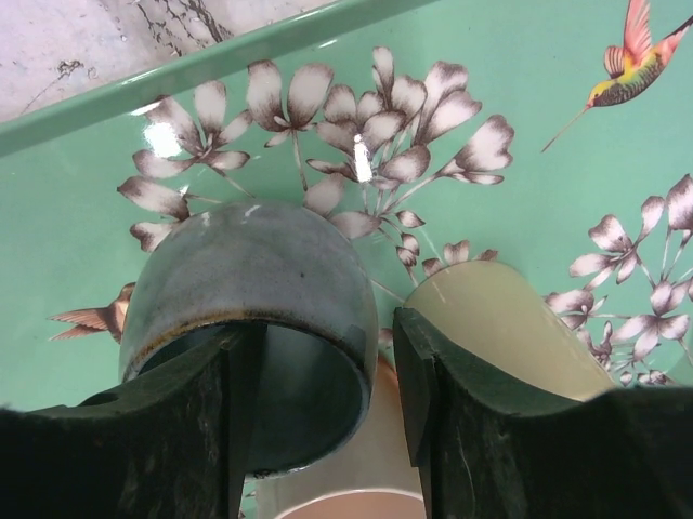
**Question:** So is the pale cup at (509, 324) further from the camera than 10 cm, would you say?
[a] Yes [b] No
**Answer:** a

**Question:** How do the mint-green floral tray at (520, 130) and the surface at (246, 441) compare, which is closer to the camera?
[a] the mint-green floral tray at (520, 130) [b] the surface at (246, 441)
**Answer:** b

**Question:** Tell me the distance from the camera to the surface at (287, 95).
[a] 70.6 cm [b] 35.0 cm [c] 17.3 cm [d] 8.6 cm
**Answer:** c

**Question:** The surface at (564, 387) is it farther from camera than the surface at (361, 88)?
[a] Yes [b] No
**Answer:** b

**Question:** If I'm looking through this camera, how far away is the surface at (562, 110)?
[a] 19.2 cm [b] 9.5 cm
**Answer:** a

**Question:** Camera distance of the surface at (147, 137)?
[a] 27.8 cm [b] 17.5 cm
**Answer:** b

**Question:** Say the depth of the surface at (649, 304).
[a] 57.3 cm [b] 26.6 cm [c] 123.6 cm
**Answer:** b

